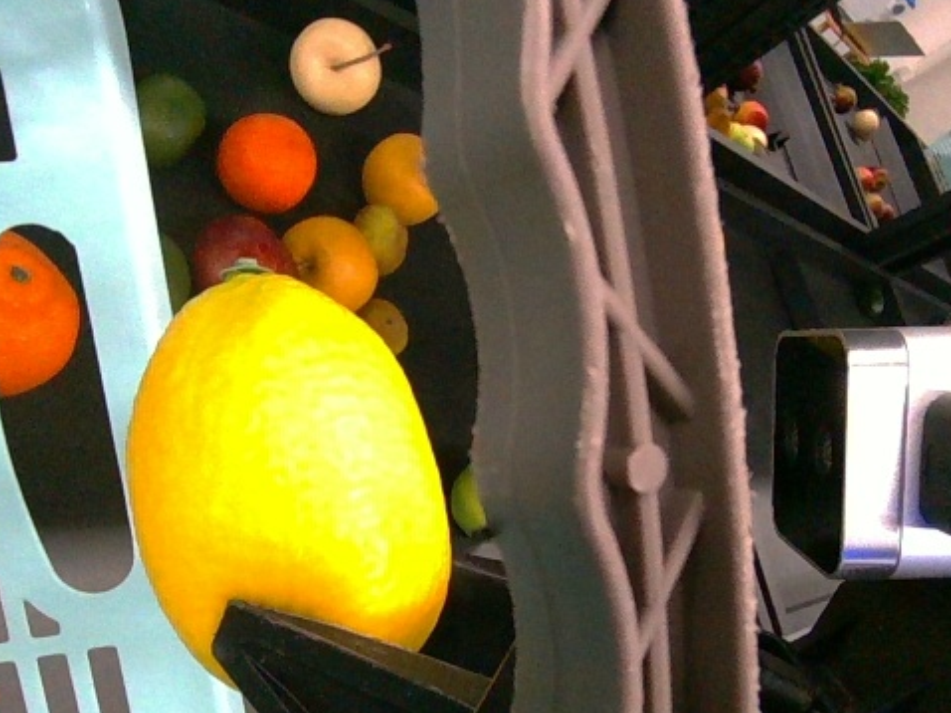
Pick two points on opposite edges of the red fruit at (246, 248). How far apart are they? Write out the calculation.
Physical span: about 6.2 cm
Opposite edges: (193, 256), (282, 243)
Span in the image = sqrt((282 - 193)^2 + (256 - 243)^2) = 90 px
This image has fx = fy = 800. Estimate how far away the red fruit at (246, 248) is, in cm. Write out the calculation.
Depth = focal length * physical span / span in the image = 800 * 6.2 / 90 = 55.1 cm
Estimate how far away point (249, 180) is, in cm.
61.3
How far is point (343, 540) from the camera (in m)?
0.122
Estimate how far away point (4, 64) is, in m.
0.223
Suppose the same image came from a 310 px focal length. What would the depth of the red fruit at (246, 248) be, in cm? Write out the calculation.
Depth = focal length * physical span / span in the image = 310 * 6.2 / 90 = 21.4 cm
